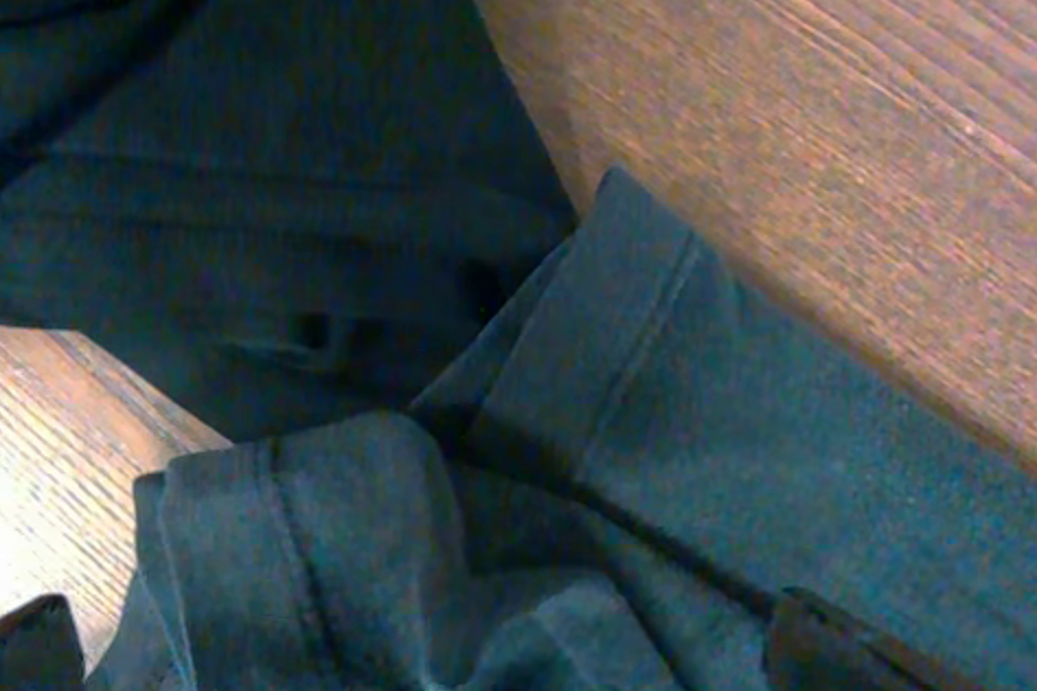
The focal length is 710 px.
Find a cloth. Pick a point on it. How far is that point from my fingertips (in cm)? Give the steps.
Where the fingertips would meet: pixel (421, 630), depth ~ 9.5 cm
Cloth: pixel (454, 586), depth ~ 12.3 cm
Ahead = object depth - fingertip depth = 12.3 - 9.5 = 2.8 cm
Right of the fingertips ~ 0.5 cm
Down from the fingertips ~ 0.2 cm
Distance = sqrt(ahead**2 + right**2 + down**2) = sqrt(2.8**2 + 0.5**2 + 0.2**2) = 2.9 cm
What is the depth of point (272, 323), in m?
0.147
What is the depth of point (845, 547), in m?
0.144
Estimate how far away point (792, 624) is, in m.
0.089
